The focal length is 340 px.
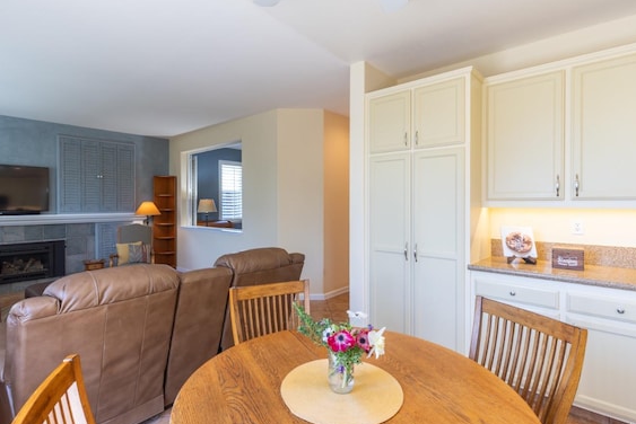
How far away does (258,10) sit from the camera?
2.26 meters

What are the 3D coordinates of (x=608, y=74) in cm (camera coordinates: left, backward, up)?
(-185, -222, 88)

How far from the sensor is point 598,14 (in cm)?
231

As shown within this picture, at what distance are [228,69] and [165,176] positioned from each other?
3.98 m

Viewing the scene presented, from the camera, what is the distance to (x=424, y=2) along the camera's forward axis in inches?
83.8

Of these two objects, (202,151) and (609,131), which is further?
(202,151)

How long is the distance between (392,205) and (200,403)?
217 centimetres

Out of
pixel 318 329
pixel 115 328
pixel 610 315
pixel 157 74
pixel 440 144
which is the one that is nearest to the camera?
pixel 318 329

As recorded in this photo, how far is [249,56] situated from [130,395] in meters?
2.66

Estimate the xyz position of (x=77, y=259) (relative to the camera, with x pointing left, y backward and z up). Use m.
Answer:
(3.98, -5.54, -0.79)

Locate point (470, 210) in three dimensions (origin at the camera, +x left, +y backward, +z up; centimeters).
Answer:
(-110, -251, 1)

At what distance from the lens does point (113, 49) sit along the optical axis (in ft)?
9.08

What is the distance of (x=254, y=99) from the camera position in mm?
4234

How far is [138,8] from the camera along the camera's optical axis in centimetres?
219

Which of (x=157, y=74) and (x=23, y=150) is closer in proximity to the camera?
(x=157, y=74)

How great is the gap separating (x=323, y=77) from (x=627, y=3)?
2289 millimetres

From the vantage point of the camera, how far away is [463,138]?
252 cm

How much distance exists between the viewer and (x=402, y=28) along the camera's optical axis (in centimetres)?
246

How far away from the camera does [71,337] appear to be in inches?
61.7

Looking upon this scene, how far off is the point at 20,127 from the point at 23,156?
0.43 m

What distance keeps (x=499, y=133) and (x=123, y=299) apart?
2.73 metres

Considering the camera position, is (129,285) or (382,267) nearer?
(129,285)

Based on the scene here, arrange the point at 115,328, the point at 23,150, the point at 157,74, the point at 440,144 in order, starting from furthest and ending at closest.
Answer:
the point at 23,150 > the point at 157,74 > the point at 440,144 > the point at 115,328
